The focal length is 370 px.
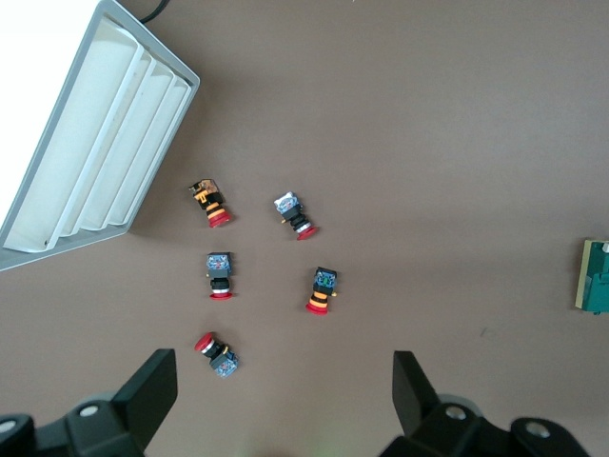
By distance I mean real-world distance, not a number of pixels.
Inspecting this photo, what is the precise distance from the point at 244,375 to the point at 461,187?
0.51 meters

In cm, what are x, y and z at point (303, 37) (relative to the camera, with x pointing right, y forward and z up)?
(-0.7, 58.7, 31.2)

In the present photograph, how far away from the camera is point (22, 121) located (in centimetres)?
33.3

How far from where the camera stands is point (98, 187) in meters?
0.47

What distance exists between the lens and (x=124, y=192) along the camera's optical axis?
0.56m

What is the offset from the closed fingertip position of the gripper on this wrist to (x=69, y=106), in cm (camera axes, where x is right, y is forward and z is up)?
(-22.3, 19.4, 18.6)

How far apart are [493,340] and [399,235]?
0.26 meters

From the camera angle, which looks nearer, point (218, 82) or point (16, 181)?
point (16, 181)

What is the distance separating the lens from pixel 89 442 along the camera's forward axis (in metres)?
0.09

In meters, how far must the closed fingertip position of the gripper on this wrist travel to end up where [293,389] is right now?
0.56

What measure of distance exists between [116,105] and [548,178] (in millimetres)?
661

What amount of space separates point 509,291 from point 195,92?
2.089 feet

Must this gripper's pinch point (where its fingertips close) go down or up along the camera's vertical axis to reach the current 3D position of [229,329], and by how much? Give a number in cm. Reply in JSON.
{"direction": "down", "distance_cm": 11.2}

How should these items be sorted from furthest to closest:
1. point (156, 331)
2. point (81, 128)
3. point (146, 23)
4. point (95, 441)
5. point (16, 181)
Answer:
point (156, 331) → point (146, 23) → point (81, 128) → point (16, 181) → point (95, 441)

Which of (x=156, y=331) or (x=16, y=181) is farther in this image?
(x=156, y=331)

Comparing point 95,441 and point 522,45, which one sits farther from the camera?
point 522,45

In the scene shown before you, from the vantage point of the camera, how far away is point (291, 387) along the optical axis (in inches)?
26.55

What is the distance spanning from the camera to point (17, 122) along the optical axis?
0.33 metres

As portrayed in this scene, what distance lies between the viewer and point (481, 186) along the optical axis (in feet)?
2.04

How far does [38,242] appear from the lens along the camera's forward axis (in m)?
0.41

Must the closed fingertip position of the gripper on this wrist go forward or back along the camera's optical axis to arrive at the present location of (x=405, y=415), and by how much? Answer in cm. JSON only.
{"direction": "back", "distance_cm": 3.2}

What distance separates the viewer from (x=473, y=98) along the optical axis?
0.60m

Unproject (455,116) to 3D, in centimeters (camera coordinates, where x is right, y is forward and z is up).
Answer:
(24.4, 60.6, 19.1)

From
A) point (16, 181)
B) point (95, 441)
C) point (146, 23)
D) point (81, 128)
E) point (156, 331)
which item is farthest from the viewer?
point (156, 331)

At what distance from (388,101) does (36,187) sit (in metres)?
0.50

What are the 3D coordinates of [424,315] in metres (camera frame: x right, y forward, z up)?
(0.209, 0.654, -0.148)

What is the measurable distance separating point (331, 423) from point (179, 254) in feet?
1.37
